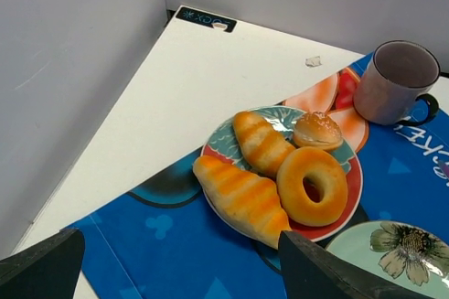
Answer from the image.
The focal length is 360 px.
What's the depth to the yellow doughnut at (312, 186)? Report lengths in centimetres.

43.8

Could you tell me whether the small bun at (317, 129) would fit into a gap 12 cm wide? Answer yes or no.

yes

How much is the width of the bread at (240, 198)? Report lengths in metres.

0.069

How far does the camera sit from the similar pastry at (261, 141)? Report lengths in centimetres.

47.2

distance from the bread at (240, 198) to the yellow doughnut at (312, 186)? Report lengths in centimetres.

9.4

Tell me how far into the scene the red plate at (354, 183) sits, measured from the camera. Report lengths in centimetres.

46.9

